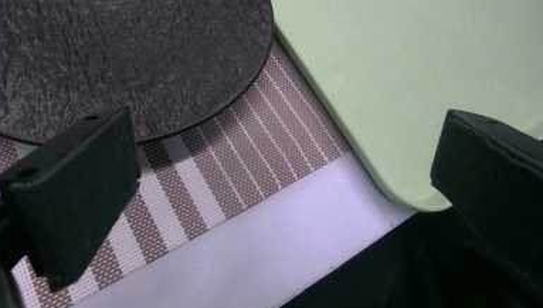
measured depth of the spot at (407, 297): 17.8cm
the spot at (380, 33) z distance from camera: 25.9cm
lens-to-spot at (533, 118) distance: 26.4cm
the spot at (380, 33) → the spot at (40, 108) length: 24.9cm
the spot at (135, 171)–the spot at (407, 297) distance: 16.7cm
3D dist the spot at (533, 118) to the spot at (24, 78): 37.2cm
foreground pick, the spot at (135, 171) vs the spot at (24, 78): the spot at (135, 171)
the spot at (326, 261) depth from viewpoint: 17.3cm
